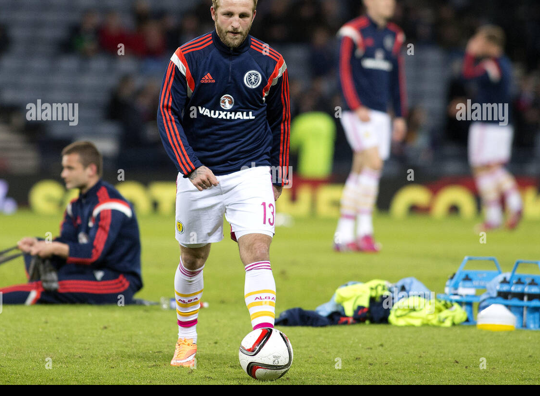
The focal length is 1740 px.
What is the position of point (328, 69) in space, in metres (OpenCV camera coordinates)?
(1.32, -2.88, 39.22)

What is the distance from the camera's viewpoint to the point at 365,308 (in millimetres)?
12353

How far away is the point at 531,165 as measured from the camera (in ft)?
119

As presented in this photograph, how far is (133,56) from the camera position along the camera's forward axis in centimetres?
4062

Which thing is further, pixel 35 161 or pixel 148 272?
pixel 35 161

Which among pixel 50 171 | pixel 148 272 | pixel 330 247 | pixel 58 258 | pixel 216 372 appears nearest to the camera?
pixel 216 372

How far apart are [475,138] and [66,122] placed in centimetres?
1407

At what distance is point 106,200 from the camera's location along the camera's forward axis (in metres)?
13.2

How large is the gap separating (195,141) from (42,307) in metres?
4.38

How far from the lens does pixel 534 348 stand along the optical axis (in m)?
10.5

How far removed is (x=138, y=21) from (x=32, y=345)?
101 ft

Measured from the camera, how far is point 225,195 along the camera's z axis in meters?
9.01

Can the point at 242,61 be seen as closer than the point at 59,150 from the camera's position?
Yes

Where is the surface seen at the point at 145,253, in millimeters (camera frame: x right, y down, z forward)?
(-1490, 664, 20950)

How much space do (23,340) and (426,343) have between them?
2482 millimetres

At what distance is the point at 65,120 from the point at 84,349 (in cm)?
3018

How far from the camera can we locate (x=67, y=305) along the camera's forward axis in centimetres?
1345

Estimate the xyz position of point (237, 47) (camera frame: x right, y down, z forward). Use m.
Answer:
(-0.17, -0.78, 9.04)

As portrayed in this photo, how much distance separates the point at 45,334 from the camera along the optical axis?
11.0 meters

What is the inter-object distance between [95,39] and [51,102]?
193 centimetres

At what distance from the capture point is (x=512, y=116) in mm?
37980

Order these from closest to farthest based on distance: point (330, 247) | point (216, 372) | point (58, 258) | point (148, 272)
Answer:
point (216, 372) → point (58, 258) → point (148, 272) → point (330, 247)

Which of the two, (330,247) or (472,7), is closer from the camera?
(330,247)
